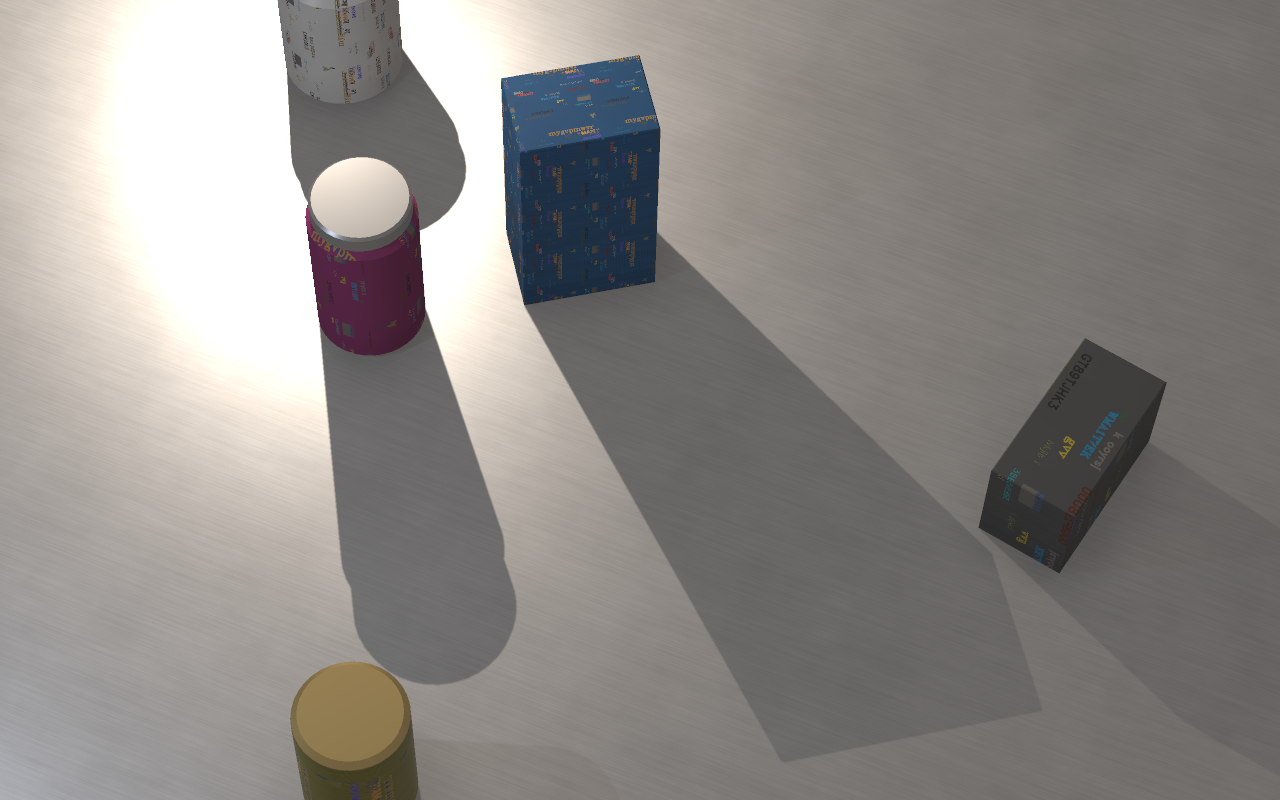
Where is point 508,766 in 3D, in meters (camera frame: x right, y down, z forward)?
(-0.085, 0.237, 2.004)

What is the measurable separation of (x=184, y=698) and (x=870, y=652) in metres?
0.452

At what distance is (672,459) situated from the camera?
2.127m

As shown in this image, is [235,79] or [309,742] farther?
[235,79]

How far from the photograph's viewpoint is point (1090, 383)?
207.3 centimetres

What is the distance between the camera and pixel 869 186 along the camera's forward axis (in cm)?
225.1

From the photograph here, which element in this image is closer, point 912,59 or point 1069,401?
point 1069,401

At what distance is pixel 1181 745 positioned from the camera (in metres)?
2.020

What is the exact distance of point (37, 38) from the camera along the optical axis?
2.310 m

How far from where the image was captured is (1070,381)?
207.3cm

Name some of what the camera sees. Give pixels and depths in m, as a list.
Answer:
- box (581,178): 2.076 m

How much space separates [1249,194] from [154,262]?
31.19 inches

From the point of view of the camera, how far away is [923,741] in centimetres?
201.8

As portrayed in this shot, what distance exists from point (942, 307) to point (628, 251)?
228 mm

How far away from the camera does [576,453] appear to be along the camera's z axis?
83.79 inches

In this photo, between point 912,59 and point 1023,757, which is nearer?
point 1023,757

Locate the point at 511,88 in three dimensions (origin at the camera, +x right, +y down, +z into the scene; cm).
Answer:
(-8.6, -20.8, 206.4)

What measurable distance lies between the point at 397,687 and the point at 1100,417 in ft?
1.664
